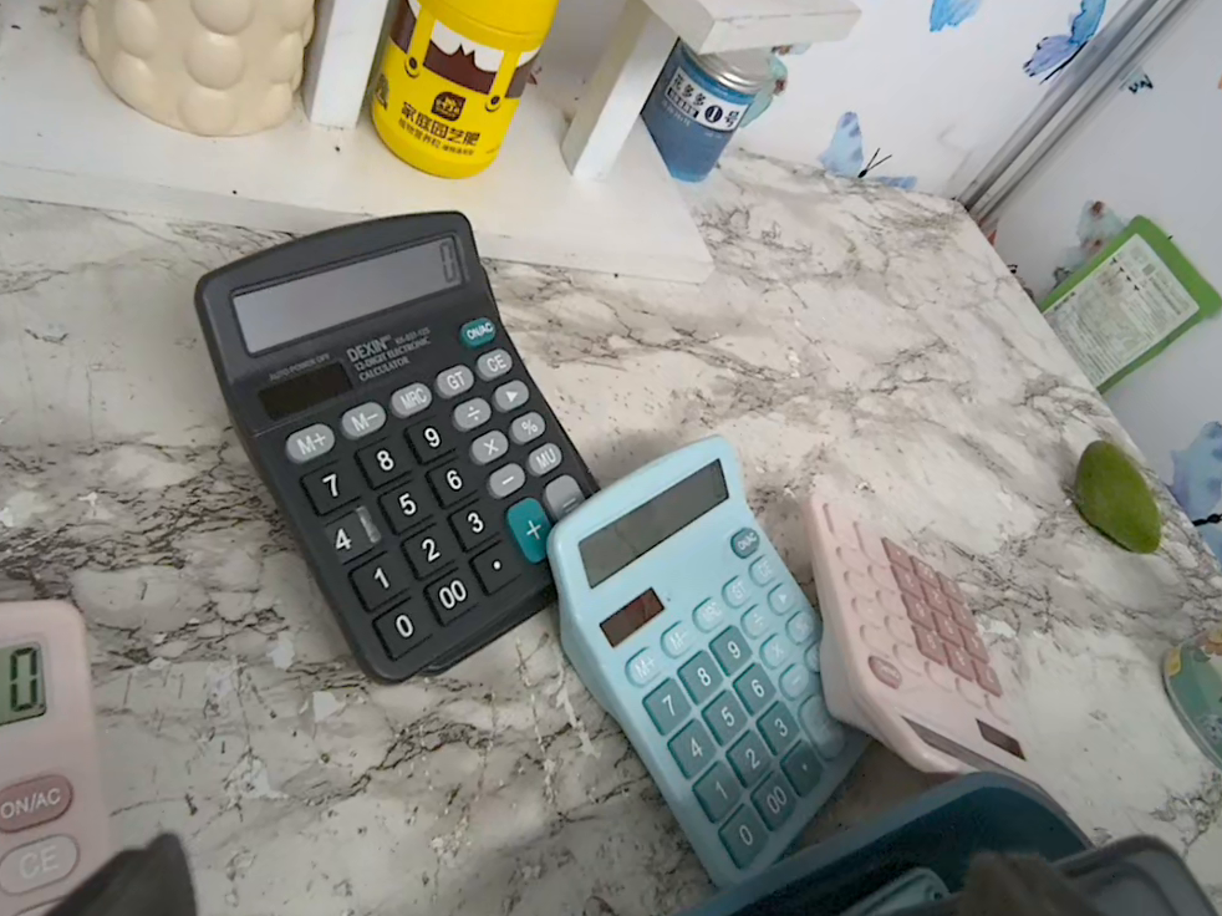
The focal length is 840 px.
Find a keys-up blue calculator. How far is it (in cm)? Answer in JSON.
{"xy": [690, 624], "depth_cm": 34.3}
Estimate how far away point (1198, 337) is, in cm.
70.5
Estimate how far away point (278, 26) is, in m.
0.372
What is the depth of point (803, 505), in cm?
41.0
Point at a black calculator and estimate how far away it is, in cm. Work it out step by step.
Position in the image: (407, 442)
Edge pixels: (308, 236), (502, 634)
Size in pixels = sqrt((502 - 308)**2 + (634 - 236)**2) = 443 px
Physical size ~ 15.2 cm
Depth = focal length * physical size / size in pixels = 840 * 15.2 / 443 = 28.8 cm
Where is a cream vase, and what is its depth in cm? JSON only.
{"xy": [192, 26], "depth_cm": 35.4}
